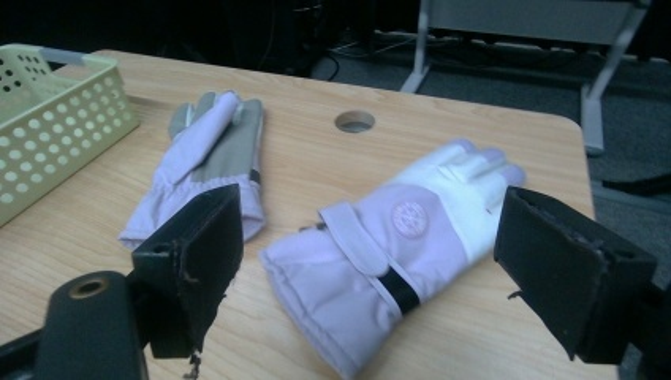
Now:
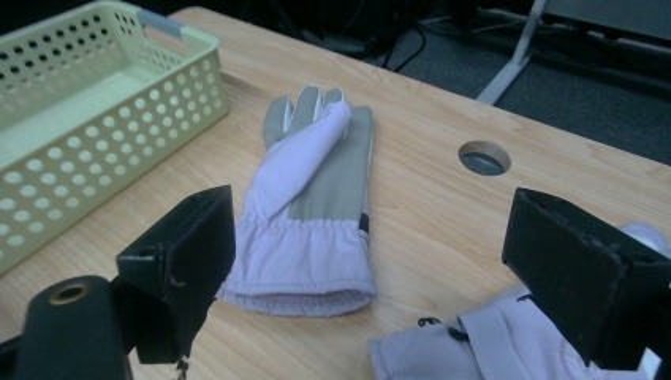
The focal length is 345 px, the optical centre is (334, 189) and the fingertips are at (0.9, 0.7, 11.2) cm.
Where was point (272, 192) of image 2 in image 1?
[176, 166]
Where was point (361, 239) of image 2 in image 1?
[252, 187]
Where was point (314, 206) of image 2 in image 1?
[211, 171]
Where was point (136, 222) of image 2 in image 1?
[58, 218]
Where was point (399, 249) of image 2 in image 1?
[288, 193]
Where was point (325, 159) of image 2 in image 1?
[219, 137]
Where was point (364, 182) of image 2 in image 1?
[254, 150]
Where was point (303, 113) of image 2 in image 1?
[201, 110]
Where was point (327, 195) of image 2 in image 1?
[223, 162]
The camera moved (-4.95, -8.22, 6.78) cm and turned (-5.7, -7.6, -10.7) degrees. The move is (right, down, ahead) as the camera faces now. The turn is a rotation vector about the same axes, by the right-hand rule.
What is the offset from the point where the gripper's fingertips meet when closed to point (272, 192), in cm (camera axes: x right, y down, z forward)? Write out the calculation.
Match in image 1: (176, 166)
Lens distortion: small
Corrected for the turn = (176, 166) rotated by (5.7, 7.6, 10.7) degrees = (236, 109)
Disparity in y = 109 − 192 = -83 px
Pixels from centre = 109 − 189 = -80 px
Depth = (focal length × move down − pixels from centre × move ahead) / disparity = (345 × (-8.22) − (-80) × 6.78) / (-83) = (-2835.9 − (-542.4)) / (-83) = -2293.5 / (-83) = 27.6 cm
Right of the camera = (x − centre x) × depth / focal length = (272 − 334) × 27.6 / 345 = -5.0 cm
Down from the camera = (y − centre y) × depth / focal length = (192 − 189) × 27.6 / 345 = 0.2 cm
Offset = (right, down, depth) − fingertips = (-5.0, 0.2, 27.6) − (0.9, 0.7, 11.2) = (-5.9, -0.5, 16.4) cm
Between the fingers? no
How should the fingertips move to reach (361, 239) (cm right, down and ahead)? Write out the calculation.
Match in image 1: (252, 187)
Lens distortion: small
Corrected for the turn = (252, 187) rotated by (5.7, 7.6, 10.7) degrees = (303, 142)
Disparity in y = 142 − 239 = -97 px
Pixels from centre = 142 − 189 = -47 px
Depth = (focal length × move down − pixels from centre × move ahead) / disparity = (345 × (-8.22) − (-47) × 6.78) / (-97) = (-2835.9 − (-318.66)) / (-97) = -2517.24 / (-97) = 26.0 cm
Right of the camera = (x − centre x) × depth / focal length = (361 − 334) × 26.0 / 345 = 2.0 cm
Down from the camera = (y − centre y) × depth / focal length = (239 − 189) × 26.0 / 345 = 3.8 cm
Offset = (right, down, depth) − fingertips = (2.0, 3.8, 26.0) − (0.9, 0.7, 11.2) = (1.1, 3.1, 14.8) cm
Between the fingers? no
